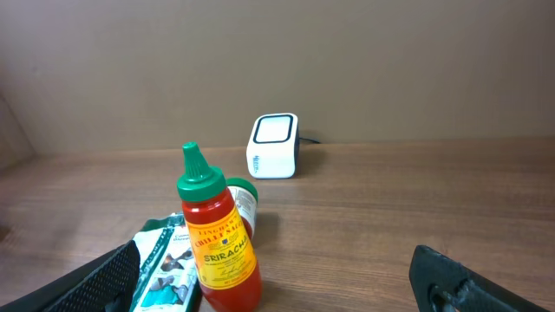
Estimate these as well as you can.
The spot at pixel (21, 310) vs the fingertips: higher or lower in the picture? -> lower
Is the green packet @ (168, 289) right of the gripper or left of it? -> left
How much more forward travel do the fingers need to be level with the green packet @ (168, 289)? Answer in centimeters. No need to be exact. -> 14 cm
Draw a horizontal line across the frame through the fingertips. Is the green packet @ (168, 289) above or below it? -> below
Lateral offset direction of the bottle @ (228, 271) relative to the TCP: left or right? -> left
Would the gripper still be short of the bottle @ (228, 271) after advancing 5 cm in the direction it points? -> yes
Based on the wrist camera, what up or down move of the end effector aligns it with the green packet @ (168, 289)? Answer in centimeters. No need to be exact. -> 19 cm down
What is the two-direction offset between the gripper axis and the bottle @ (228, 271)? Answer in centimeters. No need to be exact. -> 4 cm left, 12 cm down
